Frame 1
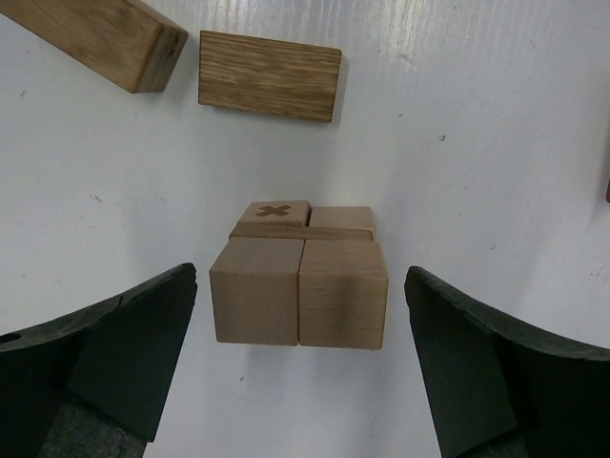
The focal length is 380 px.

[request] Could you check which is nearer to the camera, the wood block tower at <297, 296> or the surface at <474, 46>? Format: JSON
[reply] {"result": "wood block tower at <297, 296>"}
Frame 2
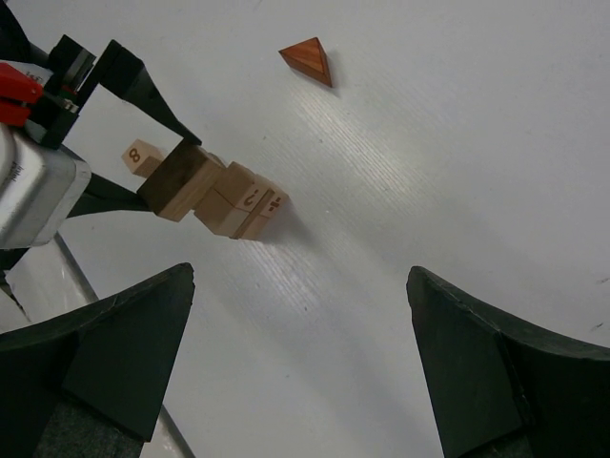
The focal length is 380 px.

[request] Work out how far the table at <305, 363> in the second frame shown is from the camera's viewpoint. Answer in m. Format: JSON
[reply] {"result_m": 0.361}
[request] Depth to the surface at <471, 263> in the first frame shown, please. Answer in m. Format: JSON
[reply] {"result_m": 0.198}
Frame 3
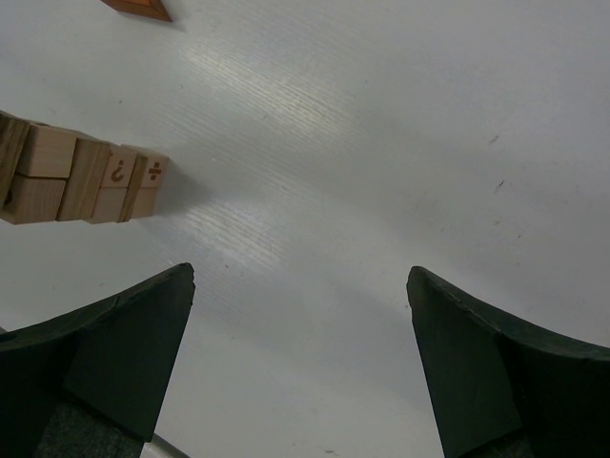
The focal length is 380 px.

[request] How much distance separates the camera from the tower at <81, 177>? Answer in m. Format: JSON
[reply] {"result_m": 0.256}
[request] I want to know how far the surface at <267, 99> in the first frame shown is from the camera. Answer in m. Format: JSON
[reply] {"result_m": 0.161}
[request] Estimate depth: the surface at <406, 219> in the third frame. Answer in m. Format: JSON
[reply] {"result_m": 0.309}
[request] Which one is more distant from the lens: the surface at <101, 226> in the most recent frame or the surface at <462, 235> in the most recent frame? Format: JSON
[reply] {"result": "surface at <101, 226> in the most recent frame"}
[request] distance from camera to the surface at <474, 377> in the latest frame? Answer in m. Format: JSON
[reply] {"result_m": 0.087}
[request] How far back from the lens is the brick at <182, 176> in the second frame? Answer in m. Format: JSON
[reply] {"result_m": 0.284}
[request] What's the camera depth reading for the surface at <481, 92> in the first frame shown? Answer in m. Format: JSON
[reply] {"result_m": 0.167}
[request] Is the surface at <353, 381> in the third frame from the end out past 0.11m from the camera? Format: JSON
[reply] {"result": true}
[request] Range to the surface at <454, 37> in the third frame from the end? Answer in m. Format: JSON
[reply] {"result_m": 0.160}
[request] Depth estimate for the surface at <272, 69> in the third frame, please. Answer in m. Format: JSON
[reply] {"result_m": 0.318}
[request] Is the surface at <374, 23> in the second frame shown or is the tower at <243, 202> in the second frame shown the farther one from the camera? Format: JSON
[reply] {"result": "surface at <374, 23> in the second frame shown"}
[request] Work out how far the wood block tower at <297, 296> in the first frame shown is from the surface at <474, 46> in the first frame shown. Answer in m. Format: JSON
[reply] {"result_m": 0.131}
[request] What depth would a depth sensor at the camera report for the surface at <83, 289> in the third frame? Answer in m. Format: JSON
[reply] {"result_m": 0.377}
